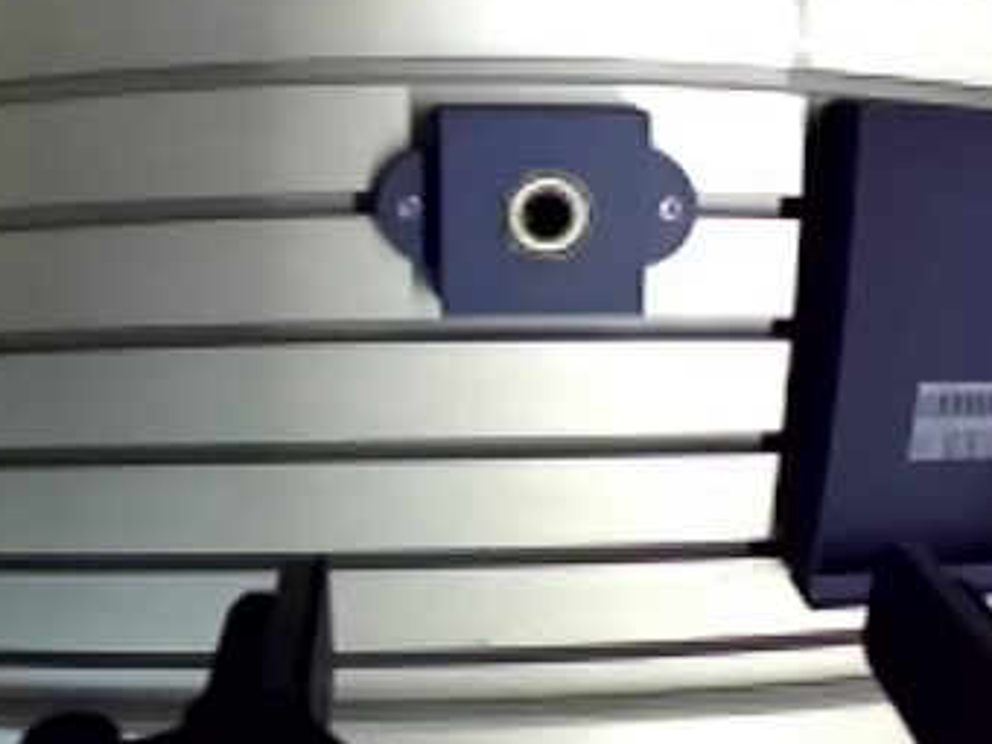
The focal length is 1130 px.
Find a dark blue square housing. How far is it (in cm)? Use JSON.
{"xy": [477, 255], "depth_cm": 39.3}
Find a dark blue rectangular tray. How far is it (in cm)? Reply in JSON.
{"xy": [940, 240], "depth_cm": 41.1}
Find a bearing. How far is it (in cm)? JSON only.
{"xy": [520, 208], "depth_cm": 38.7}
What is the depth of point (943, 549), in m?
0.468
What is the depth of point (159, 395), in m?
0.438
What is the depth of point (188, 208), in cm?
41.3
